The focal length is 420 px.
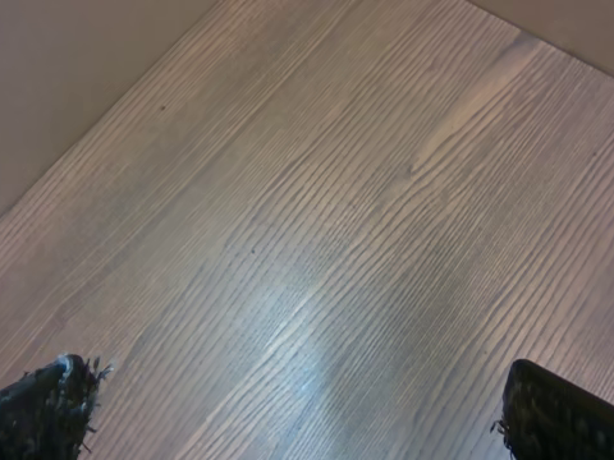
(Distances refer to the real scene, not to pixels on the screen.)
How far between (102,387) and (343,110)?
1.440ft

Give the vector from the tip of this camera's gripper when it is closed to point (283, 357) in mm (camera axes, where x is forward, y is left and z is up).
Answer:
(362, 25, -106)

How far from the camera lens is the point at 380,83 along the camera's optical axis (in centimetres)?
54.3

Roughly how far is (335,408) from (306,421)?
3.4 cm

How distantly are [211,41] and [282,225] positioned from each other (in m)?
0.295

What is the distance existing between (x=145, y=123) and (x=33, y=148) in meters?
0.139

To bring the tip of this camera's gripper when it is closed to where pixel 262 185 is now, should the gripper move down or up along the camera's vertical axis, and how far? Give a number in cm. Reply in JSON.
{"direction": "up", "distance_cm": 8.9}

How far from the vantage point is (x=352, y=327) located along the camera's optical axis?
460 mm

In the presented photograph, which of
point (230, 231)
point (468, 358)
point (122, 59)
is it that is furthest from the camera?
point (122, 59)

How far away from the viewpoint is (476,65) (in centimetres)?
54.0

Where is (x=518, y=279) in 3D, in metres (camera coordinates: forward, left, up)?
(0.460, -0.235, -0.055)

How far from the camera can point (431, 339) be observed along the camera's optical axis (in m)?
0.450

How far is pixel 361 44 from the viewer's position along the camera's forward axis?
56.3 centimetres

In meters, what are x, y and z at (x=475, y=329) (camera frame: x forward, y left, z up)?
(0.449, -0.182, -0.107)

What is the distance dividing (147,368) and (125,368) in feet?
0.084

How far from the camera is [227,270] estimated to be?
48.9 centimetres

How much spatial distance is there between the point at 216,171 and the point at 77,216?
0.187 m

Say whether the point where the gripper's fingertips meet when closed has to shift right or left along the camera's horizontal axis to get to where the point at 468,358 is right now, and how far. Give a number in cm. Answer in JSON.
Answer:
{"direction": "right", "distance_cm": 17.3}

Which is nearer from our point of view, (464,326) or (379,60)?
(464,326)

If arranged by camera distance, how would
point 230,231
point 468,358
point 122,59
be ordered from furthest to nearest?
point 122,59 > point 230,231 > point 468,358

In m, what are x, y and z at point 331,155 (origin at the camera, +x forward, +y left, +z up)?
(0.520, -0.031, 0.094)

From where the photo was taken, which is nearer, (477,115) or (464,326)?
(464,326)

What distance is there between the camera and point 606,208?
0.474 m

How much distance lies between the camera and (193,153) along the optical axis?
21.12 inches

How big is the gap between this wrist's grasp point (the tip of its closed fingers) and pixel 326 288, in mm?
382

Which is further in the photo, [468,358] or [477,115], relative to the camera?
[477,115]

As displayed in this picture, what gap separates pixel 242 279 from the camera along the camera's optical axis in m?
0.485
